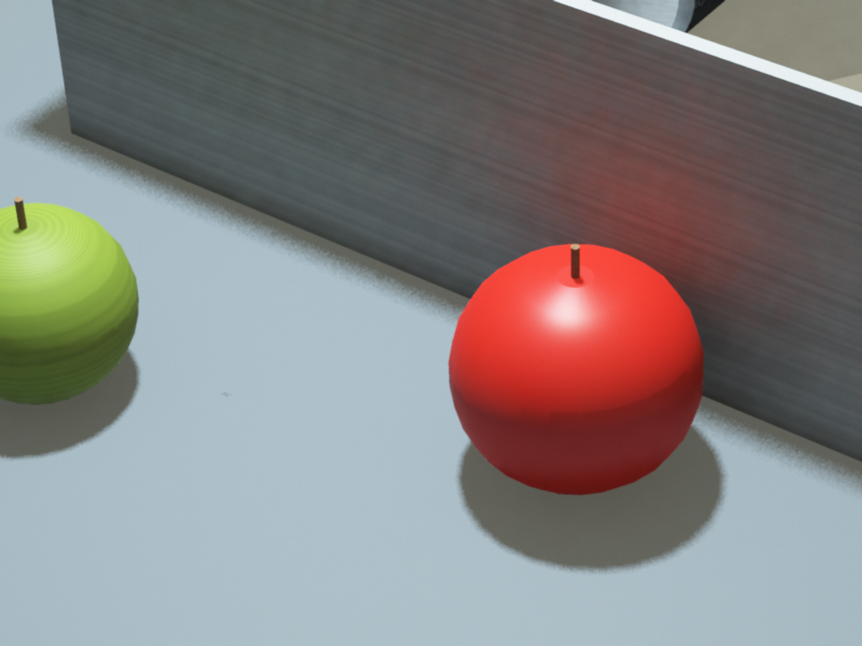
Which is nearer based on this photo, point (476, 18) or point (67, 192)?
point (476, 18)

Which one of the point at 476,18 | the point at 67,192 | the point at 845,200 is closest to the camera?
the point at 845,200

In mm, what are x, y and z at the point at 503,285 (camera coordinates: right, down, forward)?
(20, -10, 747)

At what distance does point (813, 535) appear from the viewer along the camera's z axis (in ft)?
2.471

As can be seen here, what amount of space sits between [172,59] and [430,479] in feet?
0.590

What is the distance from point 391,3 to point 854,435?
184 millimetres

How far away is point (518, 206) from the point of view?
807mm

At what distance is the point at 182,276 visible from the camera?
85.9 centimetres

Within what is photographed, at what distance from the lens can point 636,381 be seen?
73.0 centimetres

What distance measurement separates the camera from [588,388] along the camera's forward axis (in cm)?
72.7

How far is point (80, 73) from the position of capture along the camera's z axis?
90.4 centimetres

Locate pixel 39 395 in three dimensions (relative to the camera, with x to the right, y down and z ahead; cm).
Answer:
(-11.5, 2.1, 79.1)

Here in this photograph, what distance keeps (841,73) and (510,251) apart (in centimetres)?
17.3

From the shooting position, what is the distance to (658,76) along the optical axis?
0.744 m

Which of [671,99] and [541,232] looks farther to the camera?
[541,232]

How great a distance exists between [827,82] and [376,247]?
0.630ft

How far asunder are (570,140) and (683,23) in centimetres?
15.5

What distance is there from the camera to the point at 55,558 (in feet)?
2.486

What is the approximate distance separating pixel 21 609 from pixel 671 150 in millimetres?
221

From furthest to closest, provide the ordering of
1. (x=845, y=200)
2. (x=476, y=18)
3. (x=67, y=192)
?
(x=67, y=192) → (x=476, y=18) → (x=845, y=200)

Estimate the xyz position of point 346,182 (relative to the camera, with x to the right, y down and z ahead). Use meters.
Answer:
(-0.027, -0.044, 0.850)

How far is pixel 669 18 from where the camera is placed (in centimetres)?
91.7
